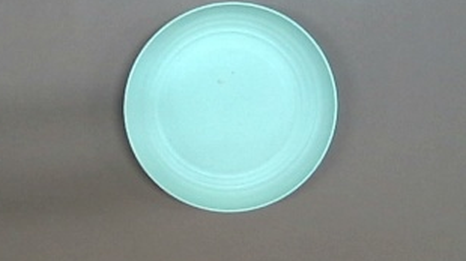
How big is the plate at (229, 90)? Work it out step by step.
Physical size ≈ 22.3 cm
Edges: (124, 106), (335, 106)
Size in pixels = 335 - 124 = 211 px
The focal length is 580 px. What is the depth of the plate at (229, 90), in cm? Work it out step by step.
Depth = focal length · physical size / size in pixels = 580 · 22.3 / 211 = 61.3 cm
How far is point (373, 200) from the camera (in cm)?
64.4
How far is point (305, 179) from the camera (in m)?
0.619
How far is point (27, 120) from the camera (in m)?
0.635
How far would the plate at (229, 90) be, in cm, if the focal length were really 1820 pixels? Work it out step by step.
Depth = focal length · physical size / size in pixels = 1820 · 22.3 / 211 = 192.4 cm
